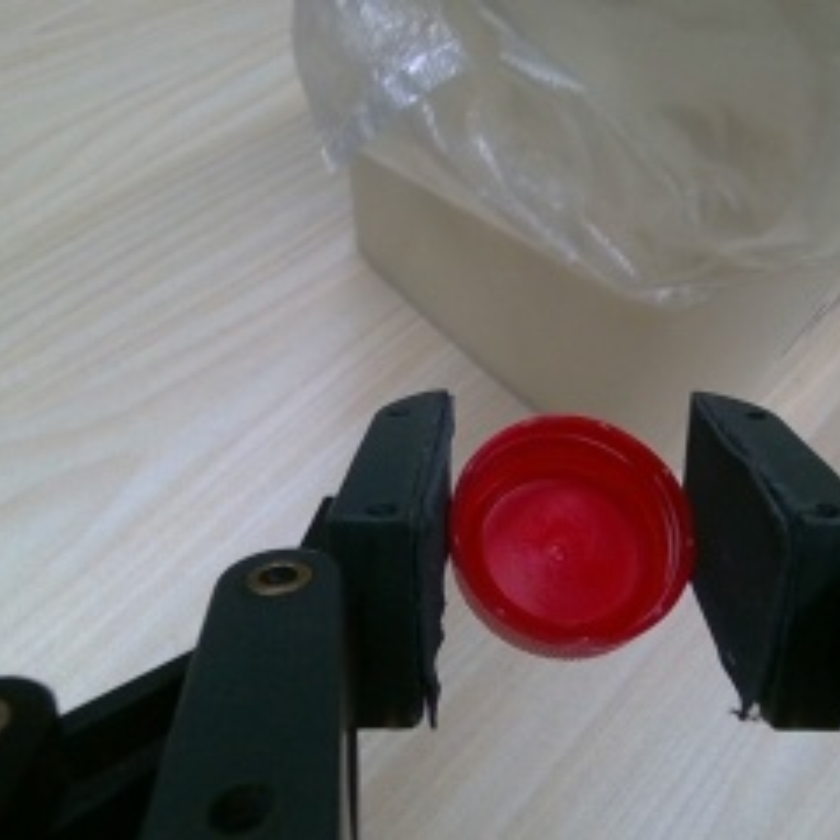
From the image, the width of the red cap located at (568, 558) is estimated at 0.028 m.
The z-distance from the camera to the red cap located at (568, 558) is 0.089 m.
